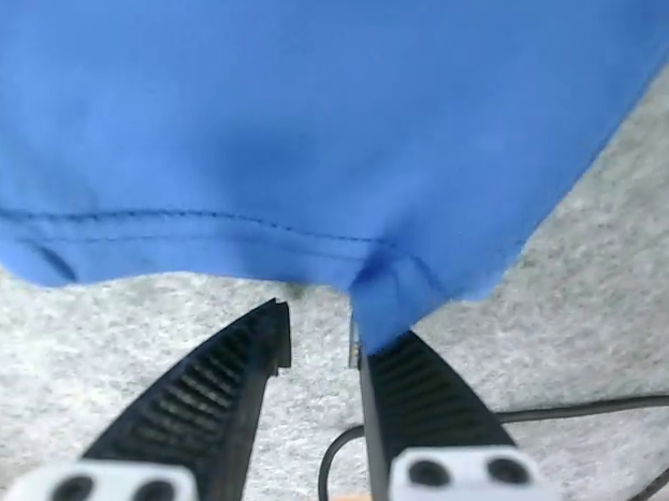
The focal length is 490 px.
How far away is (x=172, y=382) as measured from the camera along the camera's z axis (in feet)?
0.313

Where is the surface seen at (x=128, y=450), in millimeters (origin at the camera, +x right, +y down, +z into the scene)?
(-35, 33, 82)

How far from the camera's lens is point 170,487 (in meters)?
0.074

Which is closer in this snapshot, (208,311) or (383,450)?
(383,450)

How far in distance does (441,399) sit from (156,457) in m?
0.052

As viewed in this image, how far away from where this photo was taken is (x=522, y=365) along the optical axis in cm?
14.9

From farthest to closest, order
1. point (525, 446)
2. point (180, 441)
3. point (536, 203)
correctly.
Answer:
point (525, 446)
point (536, 203)
point (180, 441)

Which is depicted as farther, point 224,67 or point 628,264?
point 628,264

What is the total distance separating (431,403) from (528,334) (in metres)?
0.059

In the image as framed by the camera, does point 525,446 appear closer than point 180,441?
No

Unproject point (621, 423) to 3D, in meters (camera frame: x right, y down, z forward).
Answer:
(0.102, 0.061, 0.176)

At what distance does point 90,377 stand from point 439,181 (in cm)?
11.2

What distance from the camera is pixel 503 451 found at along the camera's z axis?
82 mm

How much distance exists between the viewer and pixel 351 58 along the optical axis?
93mm

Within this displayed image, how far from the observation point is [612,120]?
0.101 m

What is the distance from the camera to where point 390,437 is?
0.087 meters

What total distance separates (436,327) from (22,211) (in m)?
0.105

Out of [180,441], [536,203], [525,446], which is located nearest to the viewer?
[180,441]

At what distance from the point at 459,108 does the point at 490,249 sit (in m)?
0.036

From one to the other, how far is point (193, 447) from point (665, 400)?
15.7cm

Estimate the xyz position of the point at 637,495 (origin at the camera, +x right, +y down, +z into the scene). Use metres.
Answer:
(0.137, 0.111, 0.223)

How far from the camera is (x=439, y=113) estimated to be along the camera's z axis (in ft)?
0.329

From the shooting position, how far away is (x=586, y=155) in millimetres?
105
